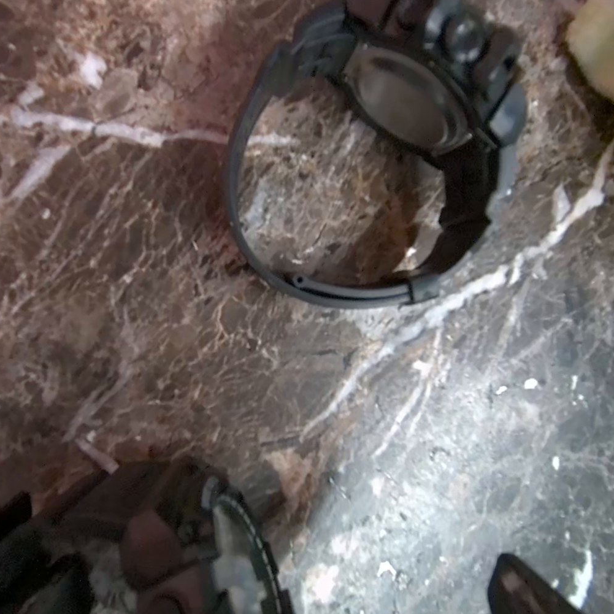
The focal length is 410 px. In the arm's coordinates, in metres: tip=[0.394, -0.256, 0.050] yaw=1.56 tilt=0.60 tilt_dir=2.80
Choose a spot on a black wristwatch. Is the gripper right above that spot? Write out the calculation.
Black wristwatch: at (408, 50)
Spot straight below the gripper: (263, 527)
Gap right in the image ≈ 0.026 m
Gap up in the image ≈ 0.114 m
Image right, in the arm's axes = (cos(yaw), sin(yaw)) = (cos(1.56), sin(1.56)) = (0.011, 1.000)
Image up, in the arm's axes = (-sin(yaw), cos(yaw)) = (-1.000, 0.011)
Move = gap right × image right + gap up × image up = 0.026 × (0.011, 1.000) + 0.114 × (-1.000, 0.011) = (-0.114, 0.027) m
New position = tip + move = (0.394, -0.256) + (-0.114, 0.027) = (0.280, -0.229) m
Distance to move = √((-0.114)² + 0.027²) = 0.117 m
Lined up (within 0.02 m)? 0.117 ≥ 0.02, so no
